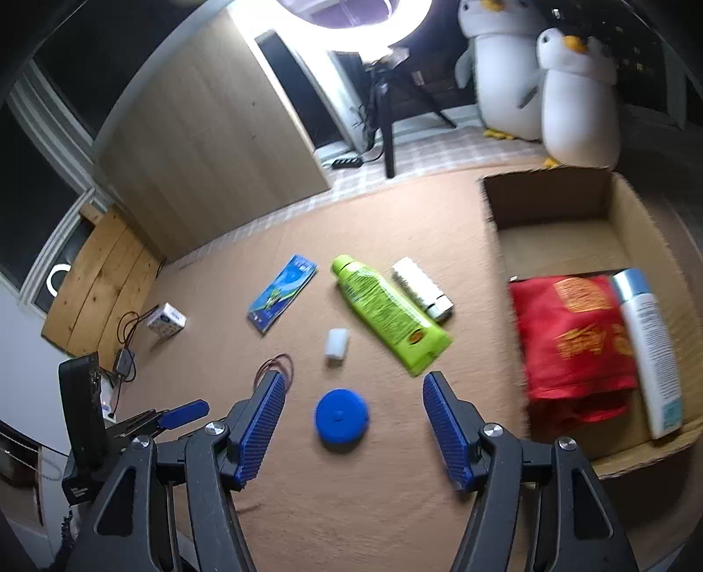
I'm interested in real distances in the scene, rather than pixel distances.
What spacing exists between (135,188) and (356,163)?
0.569 meters

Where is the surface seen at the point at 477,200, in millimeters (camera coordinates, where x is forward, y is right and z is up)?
(294, 155, 130)

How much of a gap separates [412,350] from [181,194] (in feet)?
1.939

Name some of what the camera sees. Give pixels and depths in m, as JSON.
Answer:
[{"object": "wooden panel", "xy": [198, 132], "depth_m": 0.378}, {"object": "white-and-silver tube", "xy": [423, 288], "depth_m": 0.256}, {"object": "green tube", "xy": [387, 310], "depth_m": 0.259}, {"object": "blue packet", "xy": [282, 293], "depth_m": 0.350}, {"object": "small white cap", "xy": [337, 342], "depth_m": 0.267}, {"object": "red bag", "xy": [576, 335], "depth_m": 0.130}]

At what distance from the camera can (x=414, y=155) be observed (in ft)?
1.345

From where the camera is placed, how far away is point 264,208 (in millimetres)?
503

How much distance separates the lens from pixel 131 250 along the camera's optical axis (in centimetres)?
60.9

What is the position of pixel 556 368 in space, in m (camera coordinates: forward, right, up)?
(0.130, 0.126, -0.038)

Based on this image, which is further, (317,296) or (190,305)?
(190,305)

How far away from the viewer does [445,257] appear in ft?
0.902

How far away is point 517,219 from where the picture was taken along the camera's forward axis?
0.802ft

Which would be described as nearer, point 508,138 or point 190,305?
point 508,138

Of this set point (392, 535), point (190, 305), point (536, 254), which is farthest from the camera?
point (190, 305)

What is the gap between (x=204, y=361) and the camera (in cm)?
36.6

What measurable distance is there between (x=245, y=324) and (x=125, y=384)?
462 millimetres

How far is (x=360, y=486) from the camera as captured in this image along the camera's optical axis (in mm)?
194

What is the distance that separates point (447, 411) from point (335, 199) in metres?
0.408

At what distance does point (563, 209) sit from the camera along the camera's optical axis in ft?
0.707
